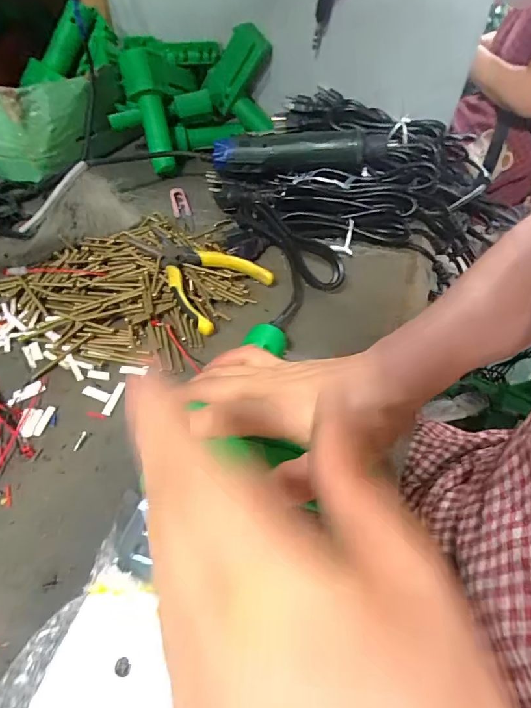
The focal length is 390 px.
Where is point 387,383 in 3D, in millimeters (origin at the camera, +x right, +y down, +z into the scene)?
(65, 16, 209)

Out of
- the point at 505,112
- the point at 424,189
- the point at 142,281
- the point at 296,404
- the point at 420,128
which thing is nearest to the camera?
the point at 296,404

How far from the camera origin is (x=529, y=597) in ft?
0.547

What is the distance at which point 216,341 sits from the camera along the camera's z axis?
1.126 feet

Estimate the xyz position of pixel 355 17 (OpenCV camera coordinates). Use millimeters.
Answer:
(115, -432, 485)

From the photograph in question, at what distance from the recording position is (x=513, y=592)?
175mm

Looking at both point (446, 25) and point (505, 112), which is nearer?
point (446, 25)

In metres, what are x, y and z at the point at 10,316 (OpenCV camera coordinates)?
(-0.230, -0.034, 0.348)

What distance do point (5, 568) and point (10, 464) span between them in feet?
0.216

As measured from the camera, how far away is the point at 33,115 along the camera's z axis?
49.1 cm

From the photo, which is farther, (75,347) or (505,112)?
(505,112)

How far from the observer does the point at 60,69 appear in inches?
23.54

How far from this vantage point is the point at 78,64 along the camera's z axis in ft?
1.952

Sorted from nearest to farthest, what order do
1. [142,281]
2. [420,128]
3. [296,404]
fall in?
[296,404] < [142,281] < [420,128]

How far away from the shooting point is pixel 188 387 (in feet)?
0.785

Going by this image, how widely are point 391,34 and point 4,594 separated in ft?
2.267

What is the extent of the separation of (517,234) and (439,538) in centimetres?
23.0

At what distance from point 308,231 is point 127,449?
31.9cm

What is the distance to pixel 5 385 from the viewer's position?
30.6 cm

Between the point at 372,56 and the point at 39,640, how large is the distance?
68.6 centimetres

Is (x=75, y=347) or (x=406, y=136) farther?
(x=406, y=136)

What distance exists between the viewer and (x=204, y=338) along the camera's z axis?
0.341 metres

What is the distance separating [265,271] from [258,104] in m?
0.394
